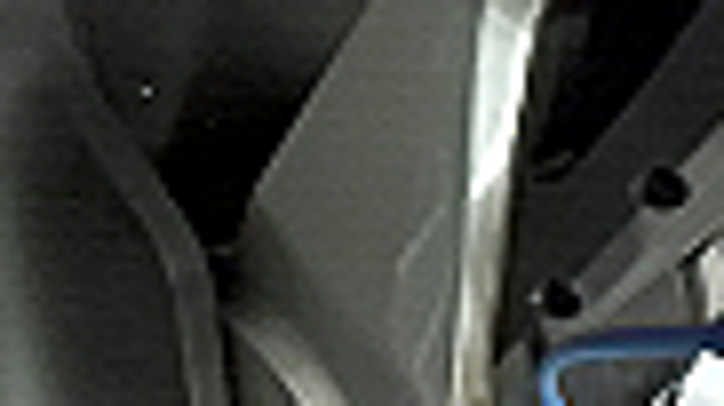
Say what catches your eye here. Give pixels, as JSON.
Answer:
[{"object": "blue cable", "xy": [712, 338]}]

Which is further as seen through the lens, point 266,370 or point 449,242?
point 266,370

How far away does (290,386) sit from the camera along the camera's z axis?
170mm

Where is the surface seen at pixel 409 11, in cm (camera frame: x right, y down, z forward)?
(0.9, -3.8, 14.1)

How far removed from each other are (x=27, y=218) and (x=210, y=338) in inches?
2.14

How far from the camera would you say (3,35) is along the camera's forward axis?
6.85 inches

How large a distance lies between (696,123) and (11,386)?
0.567 ft

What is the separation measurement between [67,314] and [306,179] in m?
0.074

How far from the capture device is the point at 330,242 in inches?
6.33

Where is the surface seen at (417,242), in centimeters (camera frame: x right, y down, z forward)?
(1.1, 0.8, 14.7)

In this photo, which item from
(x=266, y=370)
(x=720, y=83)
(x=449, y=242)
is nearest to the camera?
(x=720, y=83)

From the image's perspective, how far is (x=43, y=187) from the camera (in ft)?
0.575

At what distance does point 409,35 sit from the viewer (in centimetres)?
14.2

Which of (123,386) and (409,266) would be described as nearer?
(409,266)

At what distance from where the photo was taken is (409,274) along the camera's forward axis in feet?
0.488

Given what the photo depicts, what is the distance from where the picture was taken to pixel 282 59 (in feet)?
0.876

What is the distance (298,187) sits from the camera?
16.4 centimetres
